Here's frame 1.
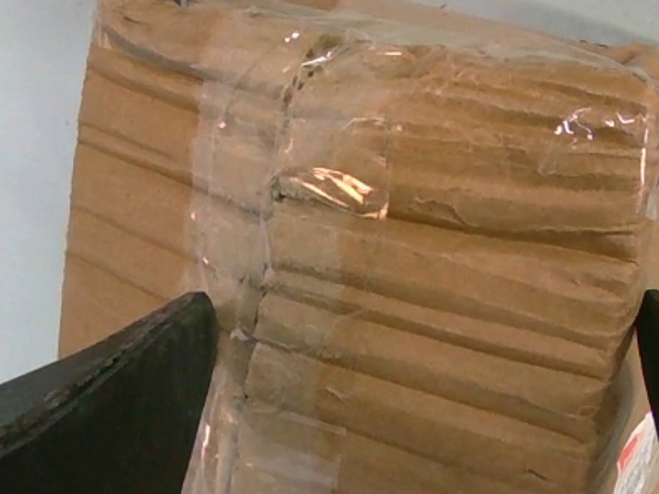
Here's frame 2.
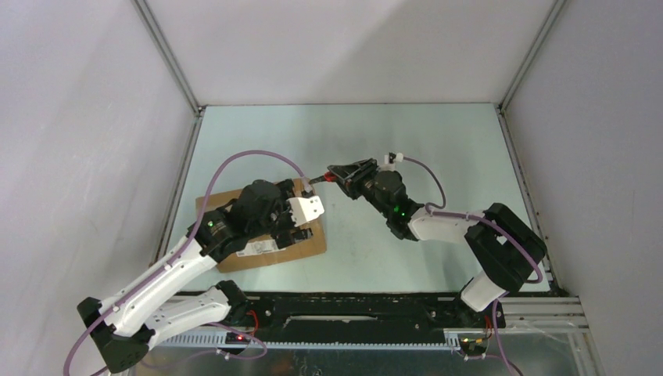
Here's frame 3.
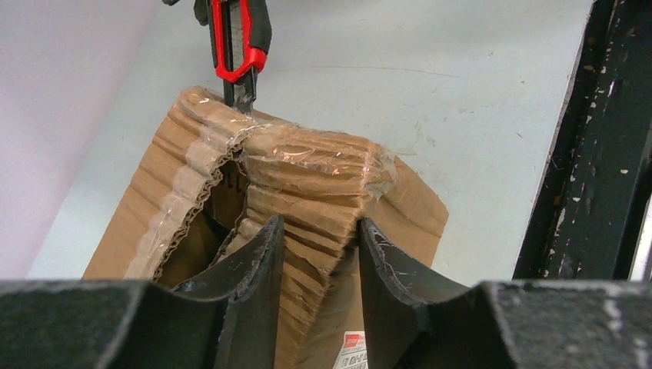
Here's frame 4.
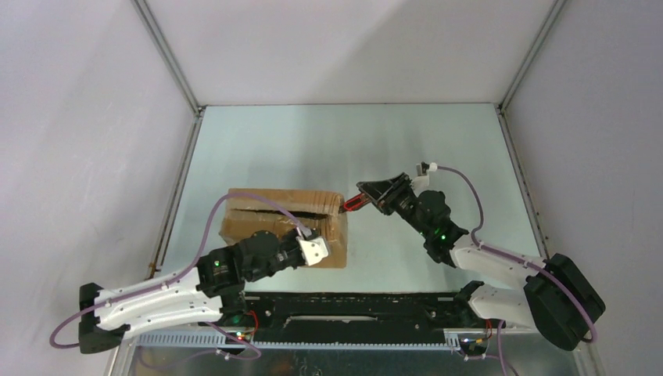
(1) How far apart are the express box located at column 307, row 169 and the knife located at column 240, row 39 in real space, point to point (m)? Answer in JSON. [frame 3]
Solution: {"value_m": 0.092}
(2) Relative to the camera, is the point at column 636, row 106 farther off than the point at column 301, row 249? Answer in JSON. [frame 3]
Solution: {"value": true}
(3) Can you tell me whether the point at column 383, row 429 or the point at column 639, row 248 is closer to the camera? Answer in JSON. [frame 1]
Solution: {"value": "point at column 639, row 248"}
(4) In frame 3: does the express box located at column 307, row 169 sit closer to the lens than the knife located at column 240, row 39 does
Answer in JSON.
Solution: {"value": true}
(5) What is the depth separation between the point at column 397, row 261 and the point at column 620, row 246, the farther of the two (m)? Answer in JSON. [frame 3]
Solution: {"value_m": 0.151}
